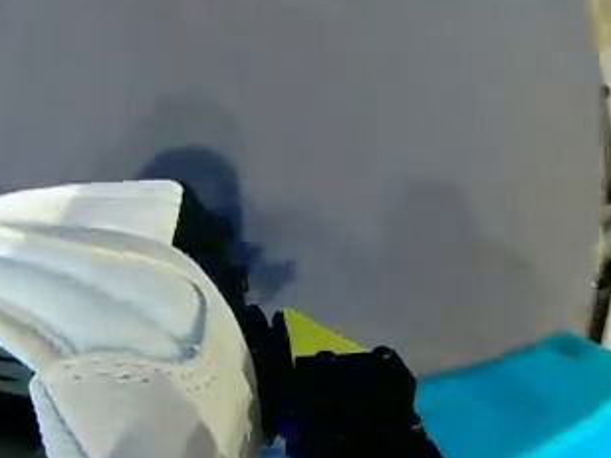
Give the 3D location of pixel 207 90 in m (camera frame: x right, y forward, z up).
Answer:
(-0.063, 0.254, 0.089)

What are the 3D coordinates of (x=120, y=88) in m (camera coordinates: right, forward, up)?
(-0.119, 0.238, 0.089)

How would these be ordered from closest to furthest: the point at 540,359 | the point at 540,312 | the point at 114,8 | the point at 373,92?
the point at 114,8
the point at 373,92
the point at 540,359
the point at 540,312

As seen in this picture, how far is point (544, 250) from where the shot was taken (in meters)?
0.36

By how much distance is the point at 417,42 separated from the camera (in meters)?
0.29

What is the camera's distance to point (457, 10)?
0.963 feet

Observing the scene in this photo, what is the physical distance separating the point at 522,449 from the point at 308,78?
0.30 metres

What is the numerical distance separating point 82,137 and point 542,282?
16.65 inches

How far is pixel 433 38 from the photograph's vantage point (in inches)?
11.47

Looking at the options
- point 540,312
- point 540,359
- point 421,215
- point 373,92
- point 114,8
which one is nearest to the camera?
point 114,8

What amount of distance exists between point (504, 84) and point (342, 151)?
16.7 cm

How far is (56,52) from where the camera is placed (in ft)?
0.72

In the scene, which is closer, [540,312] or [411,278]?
[411,278]

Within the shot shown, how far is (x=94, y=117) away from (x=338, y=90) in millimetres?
167

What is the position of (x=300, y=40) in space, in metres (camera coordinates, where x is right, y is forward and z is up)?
(-0.001, 0.264, 0.127)

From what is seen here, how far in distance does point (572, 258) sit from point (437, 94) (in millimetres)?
246

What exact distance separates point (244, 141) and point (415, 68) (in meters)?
0.14

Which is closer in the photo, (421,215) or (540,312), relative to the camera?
(421,215)

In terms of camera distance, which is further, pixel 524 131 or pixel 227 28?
pixel 524 131

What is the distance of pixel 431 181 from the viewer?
311mm

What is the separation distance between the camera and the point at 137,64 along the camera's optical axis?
238 millimetres

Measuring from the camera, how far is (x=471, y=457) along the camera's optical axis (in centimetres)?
23.3

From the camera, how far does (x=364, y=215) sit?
0.984 feet
